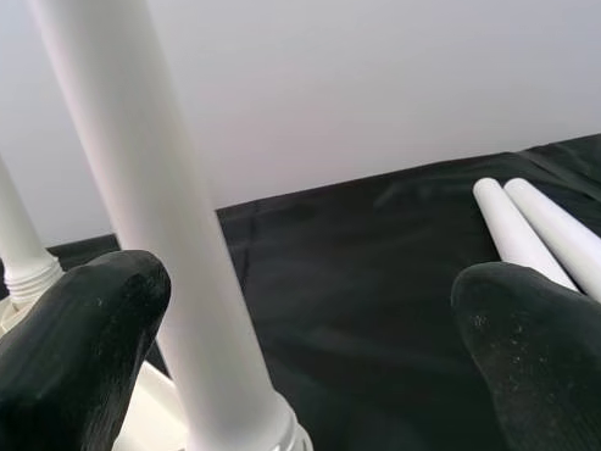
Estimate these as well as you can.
How far off is the spot at (122,22) from whoever took this picture (cm)?
~15.5 centimeters
If I'm looking through this camera, how far away is the spot at (562,363) (cm)?
~6.8 centimeters
What's the depth of the spot at (501,404) in this frame (cm)?
~8.7 centimeters
Give the depth of the spot at (127,368) relative to the camera. I need it in cm.
~7.6 centimeters
the depth at the spot at (493,332) (cm)?
~8.7 centimeters
